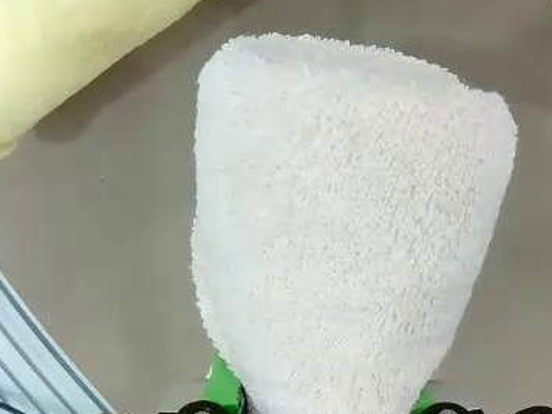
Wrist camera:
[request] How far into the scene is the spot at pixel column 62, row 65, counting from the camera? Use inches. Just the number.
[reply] 8.1
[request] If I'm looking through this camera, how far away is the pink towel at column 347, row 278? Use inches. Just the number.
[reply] 3.8
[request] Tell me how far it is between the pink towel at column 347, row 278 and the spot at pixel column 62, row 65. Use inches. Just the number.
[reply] 6.4
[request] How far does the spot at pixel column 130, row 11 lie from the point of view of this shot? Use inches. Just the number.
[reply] 8.0
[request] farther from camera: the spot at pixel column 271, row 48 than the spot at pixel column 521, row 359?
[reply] no
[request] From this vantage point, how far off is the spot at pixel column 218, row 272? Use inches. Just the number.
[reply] 4.3
